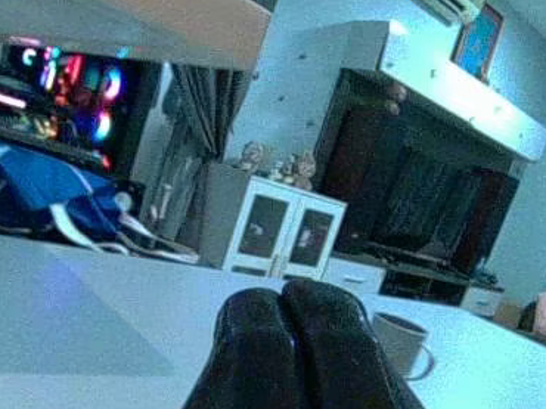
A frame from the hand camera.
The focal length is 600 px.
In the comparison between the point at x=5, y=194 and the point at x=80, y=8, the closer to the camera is the point at x=80, y=8.
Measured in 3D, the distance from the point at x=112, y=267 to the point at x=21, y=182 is 0.21 meters.
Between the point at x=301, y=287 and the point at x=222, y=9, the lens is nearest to the point at x=301, y=287.
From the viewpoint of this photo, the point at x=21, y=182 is 0.91 meters away.
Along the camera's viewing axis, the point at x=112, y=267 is 0.85 meters out.
